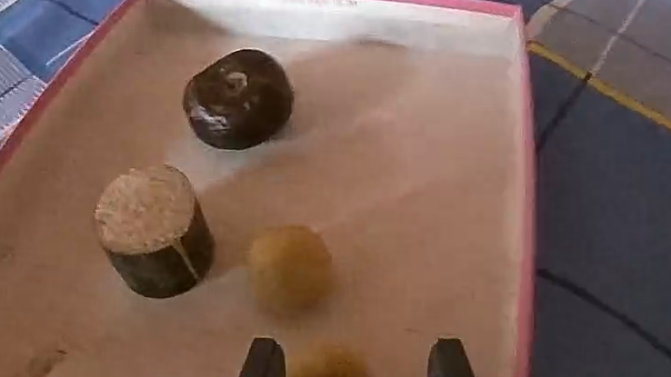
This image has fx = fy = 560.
Would a person facing the camera need to reach to their right to get the long pink-rimmed tray at pixel (527, 153)? -> no
If each half of the frame held a separate inventory, which half's inventory, right or left, would be missing the long pink-rimmed tray at pixel (527, 153)? -> left
